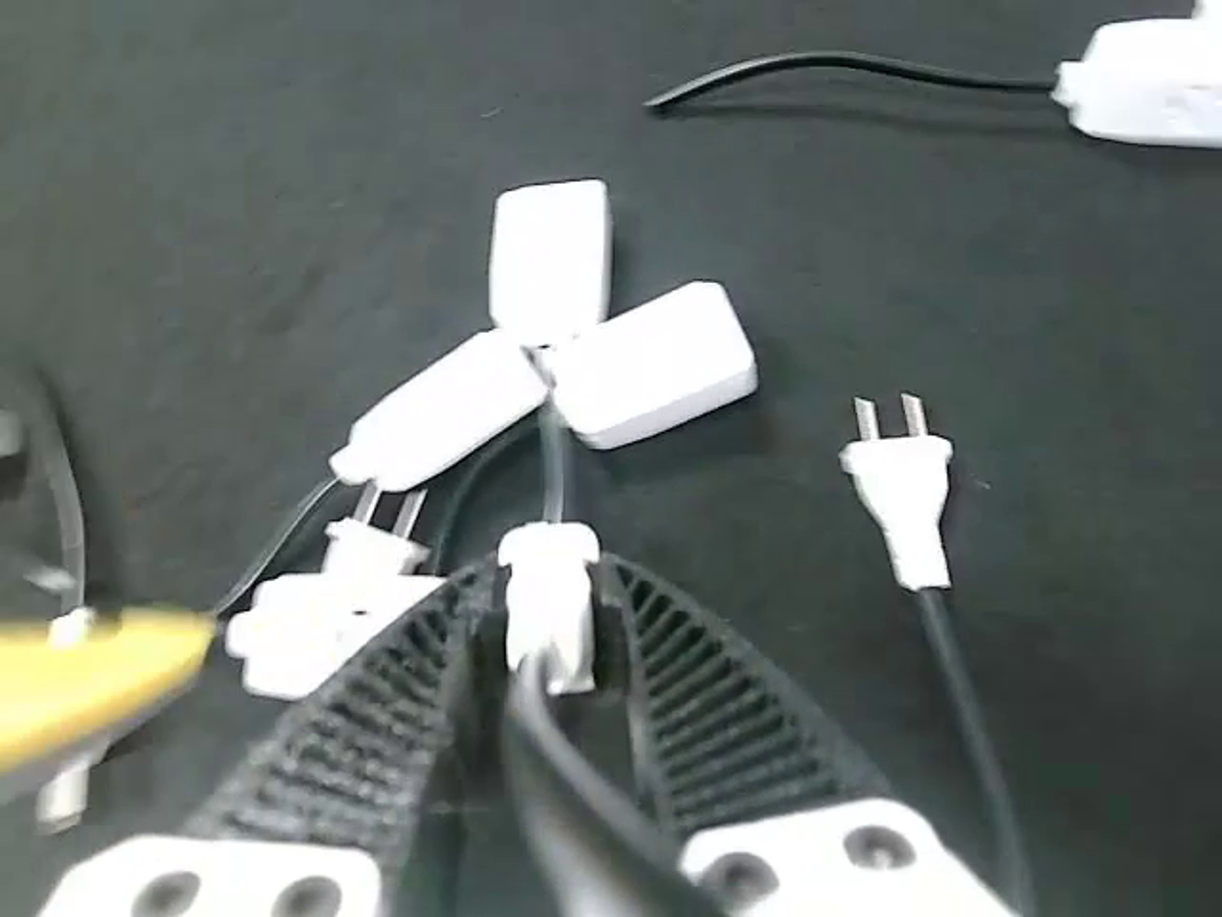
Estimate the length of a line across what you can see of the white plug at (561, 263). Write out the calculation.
Real size ≈ 3.3 cm
Edge pixels: (489, 263), (610, 263)
Apparent size = 610 - 489 = 121 px
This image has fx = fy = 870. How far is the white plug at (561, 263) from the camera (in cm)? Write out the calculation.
Distance from the camera = focal length · real size / apparent size = 870 · 3.3 / 121 = 23.7 cm
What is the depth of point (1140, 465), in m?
0.218
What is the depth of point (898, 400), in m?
0.234
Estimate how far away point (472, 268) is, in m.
0.269
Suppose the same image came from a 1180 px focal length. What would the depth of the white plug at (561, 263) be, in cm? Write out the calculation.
Distance from the camera = focal length · real size / apparent size = 1180 · 3.3 / 121 = 32.2 cm
